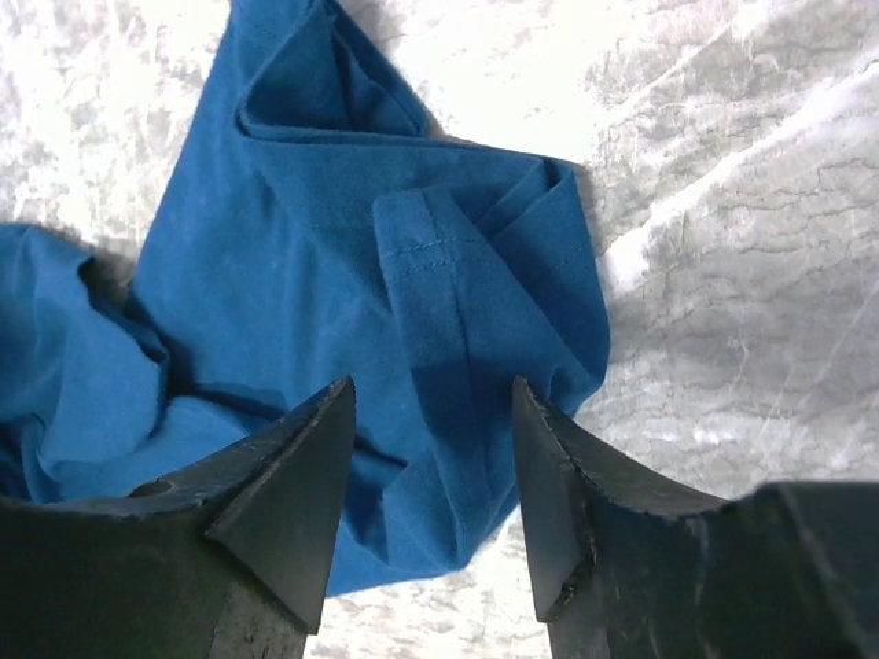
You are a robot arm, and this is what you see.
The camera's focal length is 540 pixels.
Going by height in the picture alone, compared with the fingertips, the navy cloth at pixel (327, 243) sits higher.
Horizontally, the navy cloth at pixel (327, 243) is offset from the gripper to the left.
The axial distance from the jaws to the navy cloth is 4.4 centimetres.
